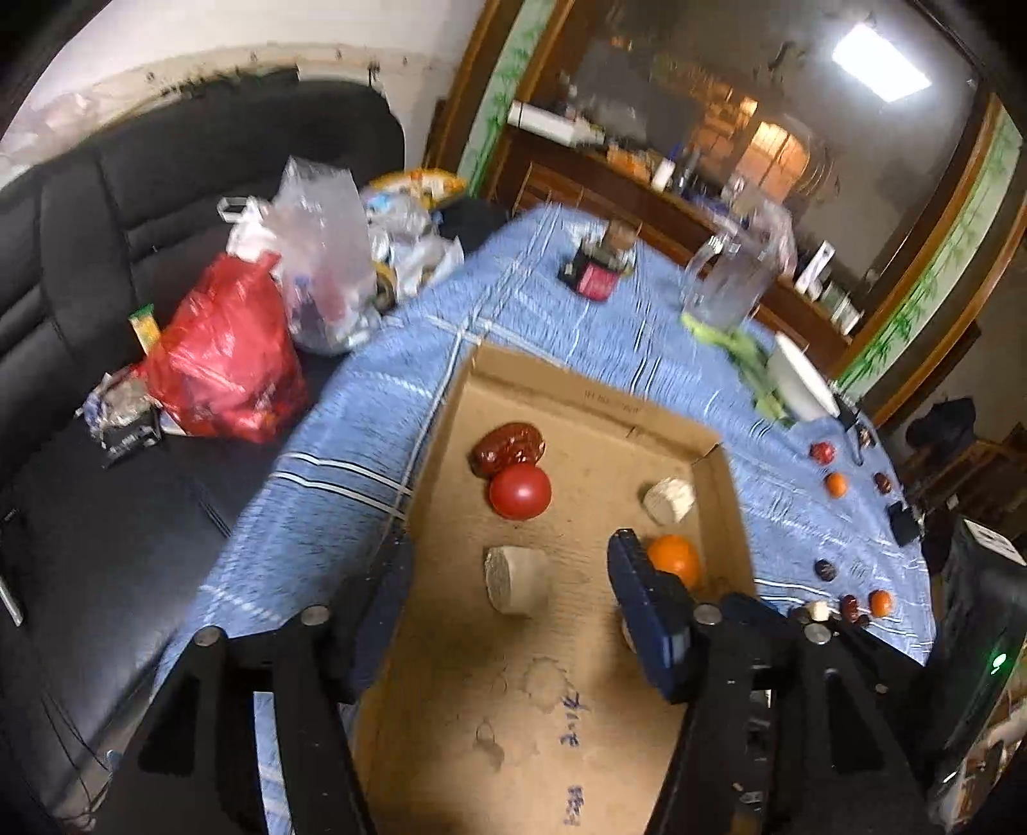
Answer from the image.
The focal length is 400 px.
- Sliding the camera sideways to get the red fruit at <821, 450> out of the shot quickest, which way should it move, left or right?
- Left.
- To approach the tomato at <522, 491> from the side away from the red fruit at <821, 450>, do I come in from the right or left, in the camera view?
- Left.
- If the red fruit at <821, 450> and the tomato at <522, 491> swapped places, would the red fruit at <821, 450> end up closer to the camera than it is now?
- Yes.
